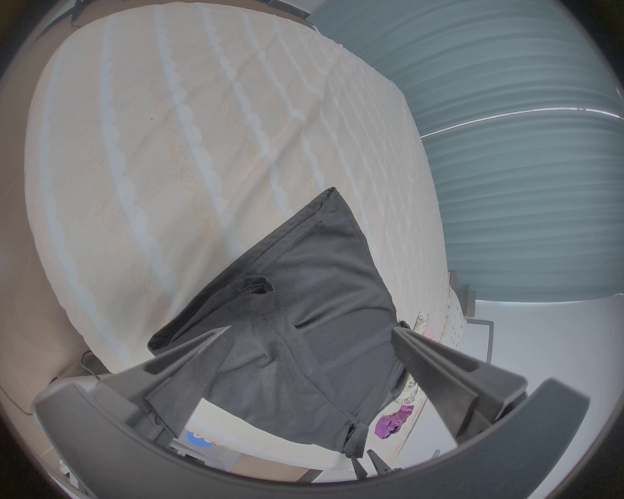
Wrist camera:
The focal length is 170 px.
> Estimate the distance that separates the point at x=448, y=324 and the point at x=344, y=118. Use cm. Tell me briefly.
Roughly 142 cm in a straight line.
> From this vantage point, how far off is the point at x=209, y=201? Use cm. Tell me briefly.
Its depth is about 15 cm.
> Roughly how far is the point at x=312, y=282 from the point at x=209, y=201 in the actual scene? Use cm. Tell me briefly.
Just about 15 cm.
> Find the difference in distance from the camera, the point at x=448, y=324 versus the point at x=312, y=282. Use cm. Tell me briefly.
The point at x=448, y=324 is 78 cm farther back.
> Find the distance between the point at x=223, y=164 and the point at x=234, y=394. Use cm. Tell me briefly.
I'd say 24 cm.
